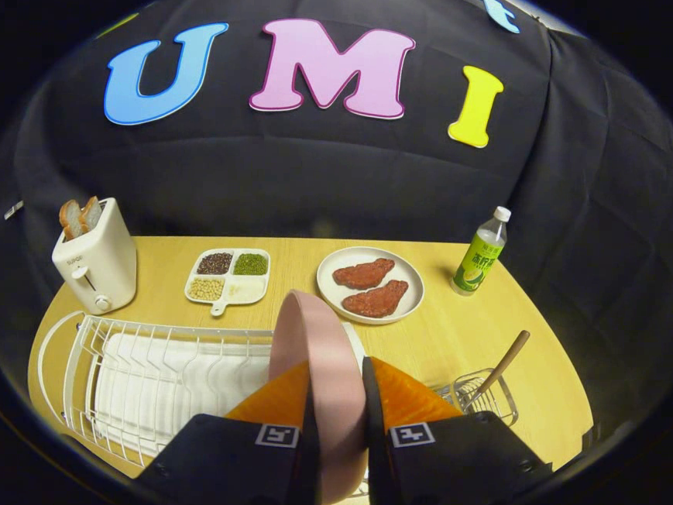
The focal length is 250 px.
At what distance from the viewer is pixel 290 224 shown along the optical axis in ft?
2.065

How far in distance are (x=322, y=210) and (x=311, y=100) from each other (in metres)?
0.308

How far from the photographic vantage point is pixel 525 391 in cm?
26.3

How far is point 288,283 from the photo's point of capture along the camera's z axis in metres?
0.447

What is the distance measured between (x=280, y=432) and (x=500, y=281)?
0.607m

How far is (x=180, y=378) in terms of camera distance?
0.855 ft

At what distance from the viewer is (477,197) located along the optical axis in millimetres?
714

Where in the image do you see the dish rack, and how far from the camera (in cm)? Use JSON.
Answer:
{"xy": [153, 373], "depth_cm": 25.3}

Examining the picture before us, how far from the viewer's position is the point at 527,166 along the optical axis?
67.3 cm

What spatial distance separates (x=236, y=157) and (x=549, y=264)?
40.67 inches

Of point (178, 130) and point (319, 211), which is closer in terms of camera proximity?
point (178, 130)

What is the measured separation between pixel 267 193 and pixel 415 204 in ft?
1.295

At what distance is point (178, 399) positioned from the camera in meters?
0.232

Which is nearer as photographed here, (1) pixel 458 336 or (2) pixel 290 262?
(1) pixel 458 336

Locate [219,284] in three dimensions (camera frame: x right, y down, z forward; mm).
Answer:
(-202, 62, 402)

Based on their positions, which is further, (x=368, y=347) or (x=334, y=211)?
(x=334, y=211)

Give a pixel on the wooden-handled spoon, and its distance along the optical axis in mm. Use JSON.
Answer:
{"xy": [503, 365], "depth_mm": 208}

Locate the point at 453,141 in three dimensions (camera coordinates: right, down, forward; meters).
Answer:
(0.310, -0.346, 0.568)

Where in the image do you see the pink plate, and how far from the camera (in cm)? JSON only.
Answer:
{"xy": [331, 373], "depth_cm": 10.6}

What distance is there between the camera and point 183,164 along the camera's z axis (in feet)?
1.537
